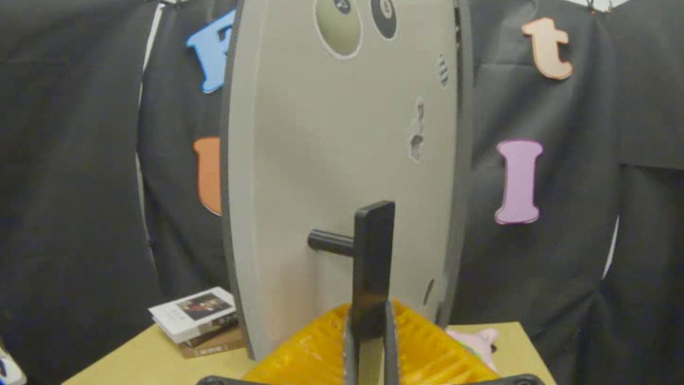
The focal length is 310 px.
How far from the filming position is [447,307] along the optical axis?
0.464 metres

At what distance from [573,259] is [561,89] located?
2.322ft

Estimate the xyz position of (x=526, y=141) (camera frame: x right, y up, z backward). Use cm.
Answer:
(60.0, 19.4, -87.9)

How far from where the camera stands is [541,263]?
0.924 meters

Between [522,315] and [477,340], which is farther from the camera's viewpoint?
[522,315]

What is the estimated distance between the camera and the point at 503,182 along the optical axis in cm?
91.6

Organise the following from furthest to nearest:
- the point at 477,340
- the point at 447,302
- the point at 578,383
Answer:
the point at 578,383, the point at 477,340, the point at 447,302

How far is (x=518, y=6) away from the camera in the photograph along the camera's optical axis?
0.806 meters

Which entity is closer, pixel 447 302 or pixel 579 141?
pixel 447 302

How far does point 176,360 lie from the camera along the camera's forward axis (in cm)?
64.5

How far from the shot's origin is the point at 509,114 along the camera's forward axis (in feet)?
2.885

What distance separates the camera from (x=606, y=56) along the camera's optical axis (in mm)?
735

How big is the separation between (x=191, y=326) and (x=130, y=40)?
126.8 centimetres

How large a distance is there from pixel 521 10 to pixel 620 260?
112.2 cm

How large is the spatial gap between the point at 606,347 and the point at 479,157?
1.014m

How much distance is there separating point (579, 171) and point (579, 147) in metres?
0.096

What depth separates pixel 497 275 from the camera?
0.963 metres

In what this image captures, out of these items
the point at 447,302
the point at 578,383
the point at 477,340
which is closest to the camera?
the point at 447,302

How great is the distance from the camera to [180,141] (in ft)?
3.439

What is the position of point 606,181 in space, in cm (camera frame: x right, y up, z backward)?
(93.6, 4.7, -81.5)

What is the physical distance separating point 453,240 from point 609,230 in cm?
90.8

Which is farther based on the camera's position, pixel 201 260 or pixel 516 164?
pixel 201 260

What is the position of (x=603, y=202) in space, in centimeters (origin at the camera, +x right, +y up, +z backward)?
(93.3, -4.4, -82.8)
